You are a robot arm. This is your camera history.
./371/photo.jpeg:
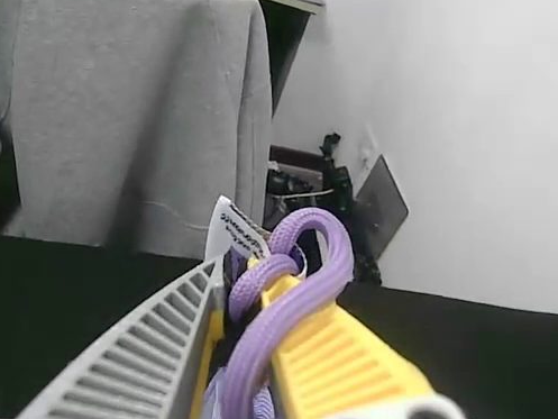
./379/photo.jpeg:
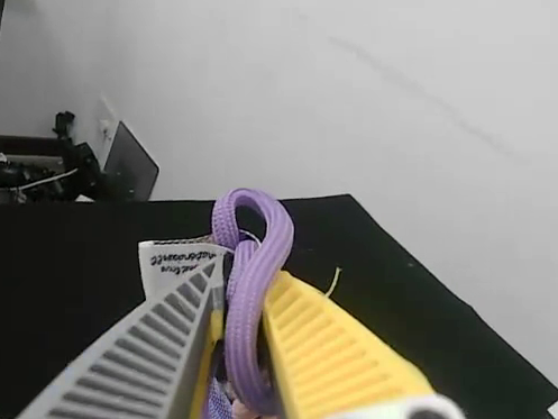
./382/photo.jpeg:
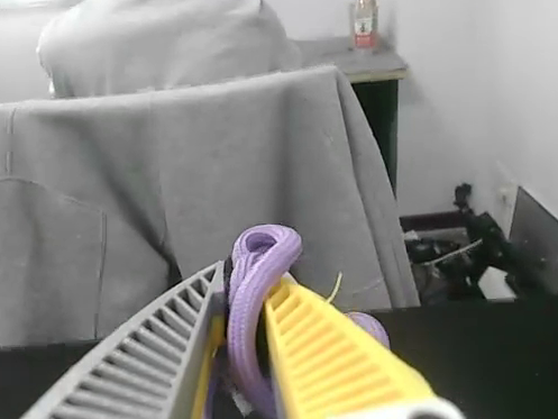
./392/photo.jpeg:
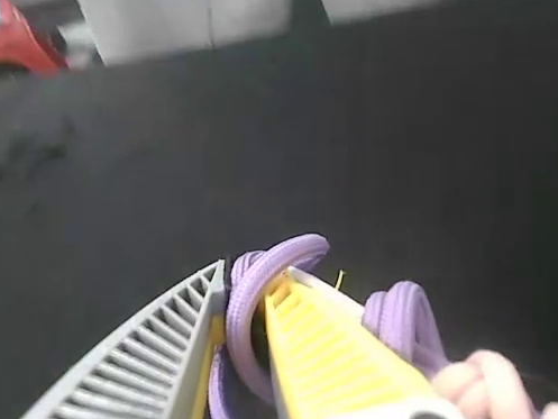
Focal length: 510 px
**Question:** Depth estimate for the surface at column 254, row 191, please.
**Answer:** 30.8 cm

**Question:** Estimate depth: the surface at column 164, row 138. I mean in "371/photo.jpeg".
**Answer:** 61.3 cm

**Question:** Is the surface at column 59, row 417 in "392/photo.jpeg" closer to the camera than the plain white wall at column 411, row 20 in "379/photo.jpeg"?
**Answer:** Yes

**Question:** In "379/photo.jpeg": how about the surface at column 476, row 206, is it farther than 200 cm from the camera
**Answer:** No

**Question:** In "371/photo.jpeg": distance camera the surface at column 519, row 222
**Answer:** 96.6 cm

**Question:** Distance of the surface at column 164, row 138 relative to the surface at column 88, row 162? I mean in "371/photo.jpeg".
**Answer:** 9.4 cm

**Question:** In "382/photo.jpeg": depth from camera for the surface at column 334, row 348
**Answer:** 10.1 cm

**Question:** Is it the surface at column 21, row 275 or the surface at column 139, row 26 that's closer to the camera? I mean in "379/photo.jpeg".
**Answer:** The surface at column 21, row 275

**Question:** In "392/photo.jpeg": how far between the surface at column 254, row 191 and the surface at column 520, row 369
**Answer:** 16.9 cm

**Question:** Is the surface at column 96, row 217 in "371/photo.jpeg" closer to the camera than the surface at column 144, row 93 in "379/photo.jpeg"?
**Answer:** Yes

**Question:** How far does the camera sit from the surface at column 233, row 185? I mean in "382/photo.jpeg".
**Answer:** 64.7 cm

